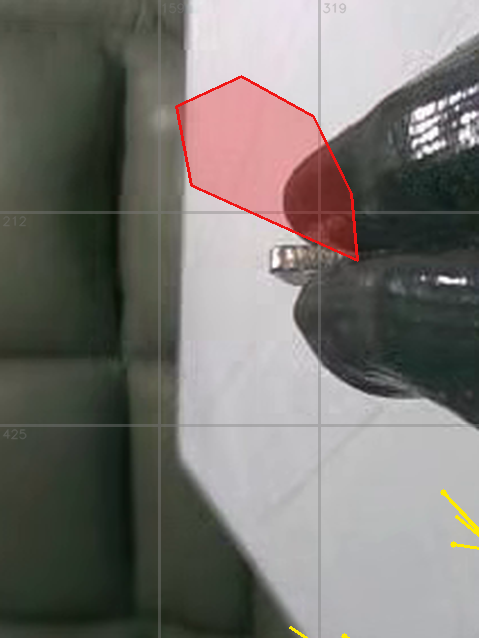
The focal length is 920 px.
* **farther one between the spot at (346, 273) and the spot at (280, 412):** the spot at (280, 412)
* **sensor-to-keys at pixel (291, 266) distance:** 11 cm
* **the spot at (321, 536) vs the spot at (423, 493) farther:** the spot at (321, 536)
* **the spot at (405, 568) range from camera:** 41 cm
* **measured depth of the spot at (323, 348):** 9 cm
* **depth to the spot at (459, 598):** 37 cm
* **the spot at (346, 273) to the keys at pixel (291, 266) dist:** 3 cm
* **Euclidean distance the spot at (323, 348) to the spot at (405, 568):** 34 cm
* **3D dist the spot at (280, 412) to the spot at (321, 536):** 9 cm
